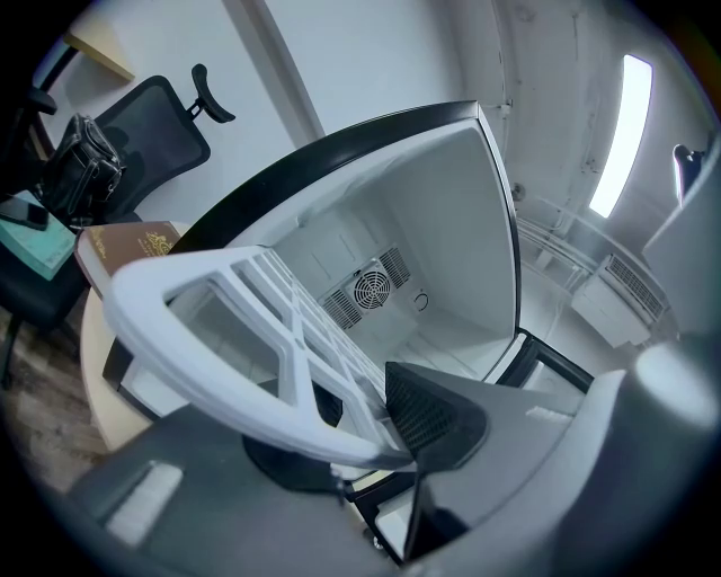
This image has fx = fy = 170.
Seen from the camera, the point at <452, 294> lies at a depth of 14 in.
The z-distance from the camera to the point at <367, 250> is 13 in.
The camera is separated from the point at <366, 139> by 3 in.
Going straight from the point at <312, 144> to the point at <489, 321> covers 15 in.
